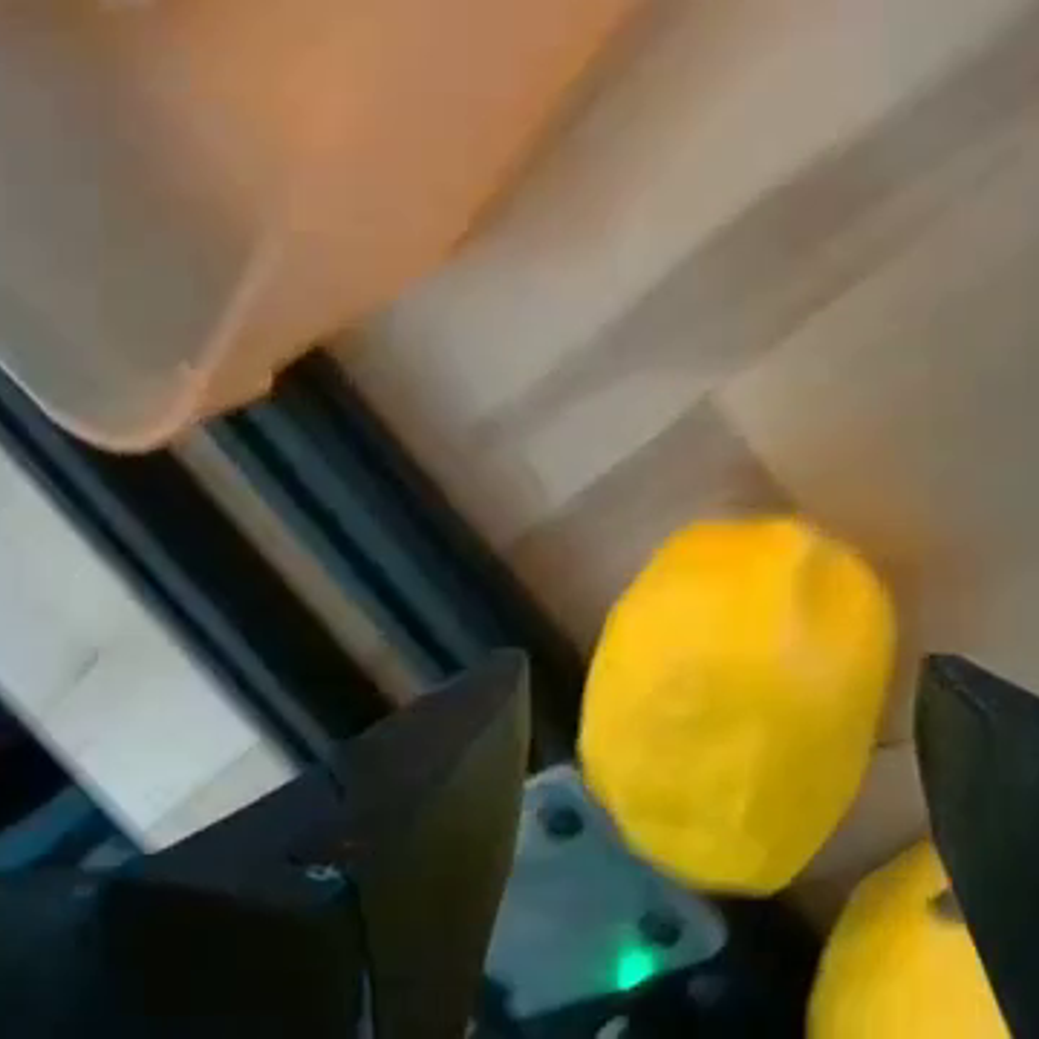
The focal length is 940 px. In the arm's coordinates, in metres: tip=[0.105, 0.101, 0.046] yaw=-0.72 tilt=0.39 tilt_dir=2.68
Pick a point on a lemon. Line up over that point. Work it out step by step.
Lemon: pixel (737, 688)
Going straight down, the gripper lands at: (776, 555)
Offset right in the image ~ -0.002 m
Offset up in the image ~ -0.016 m
Image right, in the arm's axes = (cos(yaw), sin(yaw)) = (cos(-0.72), sin(-0.72)) = (0.752, -0.659)
Image up, in the arm's axes = (-sin(yaw), cos(yaw)) = (0.659, 0.752)
Move = offset right * image right + offset up * image up = -0.002 * (0.752, -0.659) + (-0.016) * (0.659, 0.752) = (-0.012, -0.011) m
New position = tip + move = (0.105, 0.101) + (-0.012, -0.011) = (0.093, 0.090) m
Distance to move = sqrt((-0.012)**2 + (-0.011)**2) = 0.016 m
Lined up before moving (within 0.02 m)? 0.016 < 0.02, so yes
